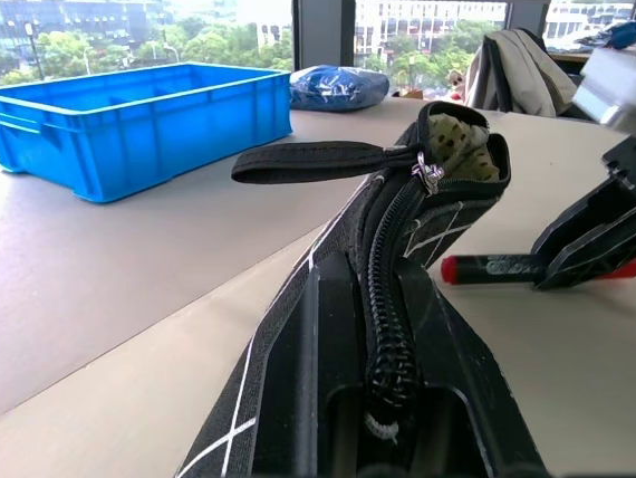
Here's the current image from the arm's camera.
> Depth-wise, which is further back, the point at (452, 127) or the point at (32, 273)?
the point at (32, 273)
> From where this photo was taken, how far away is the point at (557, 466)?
15.0 centimetres
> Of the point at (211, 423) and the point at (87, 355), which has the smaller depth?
the point at (211, 423)
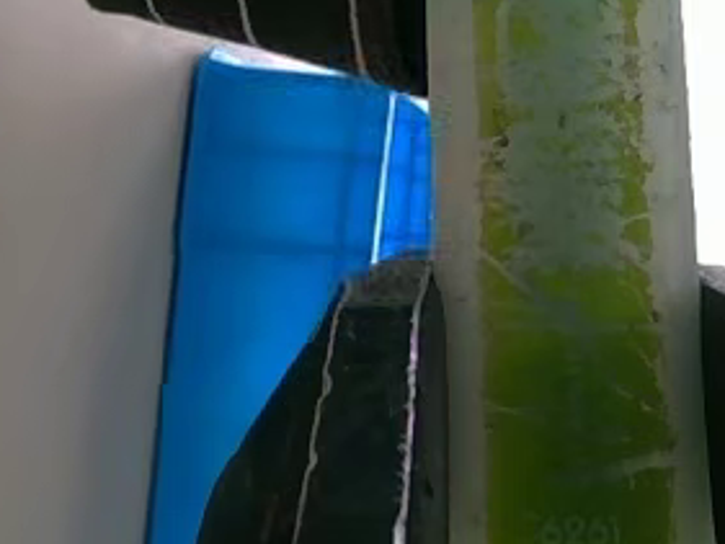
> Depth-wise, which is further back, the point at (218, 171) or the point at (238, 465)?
the point at (218, 171)
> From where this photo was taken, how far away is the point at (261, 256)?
38.2 centimetres
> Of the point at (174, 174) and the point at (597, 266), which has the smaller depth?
the point at (597, 266)
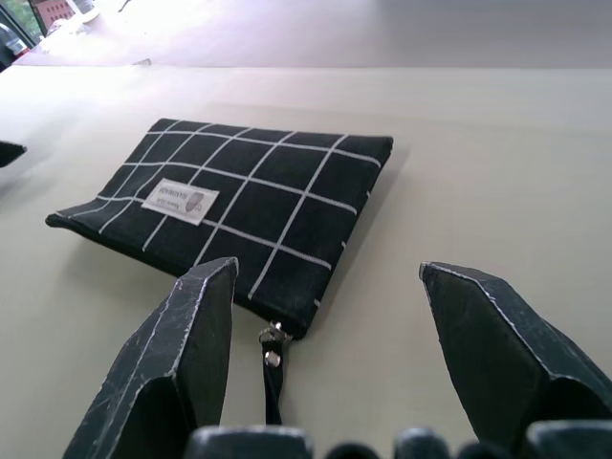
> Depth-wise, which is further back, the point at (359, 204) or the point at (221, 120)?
the point at (221, 120)
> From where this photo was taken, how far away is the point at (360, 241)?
20.4 centimetres
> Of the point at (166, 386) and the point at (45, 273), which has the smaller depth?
the point at (166, 386)
